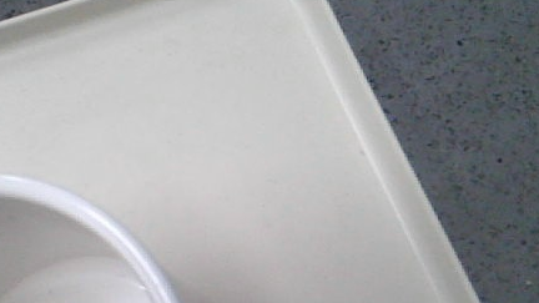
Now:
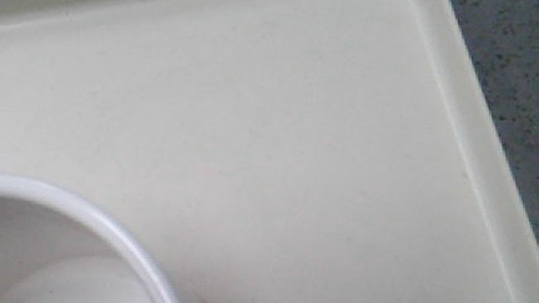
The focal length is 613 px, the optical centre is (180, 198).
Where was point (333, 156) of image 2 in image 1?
[246, 153]
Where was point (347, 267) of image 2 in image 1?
[271, 250]
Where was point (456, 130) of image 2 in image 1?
[350, 113]
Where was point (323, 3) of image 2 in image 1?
[218, 16]
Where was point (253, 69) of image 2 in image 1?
[164, 84]
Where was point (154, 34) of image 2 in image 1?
[68, 66]
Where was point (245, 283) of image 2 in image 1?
[182, 279]
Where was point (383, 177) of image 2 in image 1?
[292, 165]
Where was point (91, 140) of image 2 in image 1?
[24, 171]
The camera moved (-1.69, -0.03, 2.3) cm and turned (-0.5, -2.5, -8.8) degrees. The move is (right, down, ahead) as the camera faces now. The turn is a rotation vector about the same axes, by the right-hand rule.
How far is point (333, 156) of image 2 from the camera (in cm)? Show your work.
Match in image 1: (246, 153)
Lens distortion: small
With the camera's turn undone = (246, 153) rotated by (0.5, 2.5, 8.8) degrees = (280, 160)
Shift in x = 280 - 333 = -53 px
Pixels from centre = 280 - 180 = 100 px
Depth = (focal length * move right - pixels from centre * move ahead) / shift = (613 * (-1.69) - 100 * 2.3) / (-53) = (-1035.97 - 230) / (-53) = -1265.97 / (-53) = 23.9 cm
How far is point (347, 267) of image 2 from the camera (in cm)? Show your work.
Match in image 1: (271, 250)
Lens distortion: small
With the camera's turn undone = (271, 250) rotated by (0.5, 2.5, 8.8) degrees = (290, 260)
Shift in x = 290 - 347 = -57 px
Pixels from centre = 290 - 180 = 110 px
Depth = (focal length * move right - pixels from centre * move ahead) / shift = (613 * (-1.69) - 110 * 2.3) / (-57) = (-1035.97 - 253) / (-57) = -1288.97 / (-57) = 22.6 cm
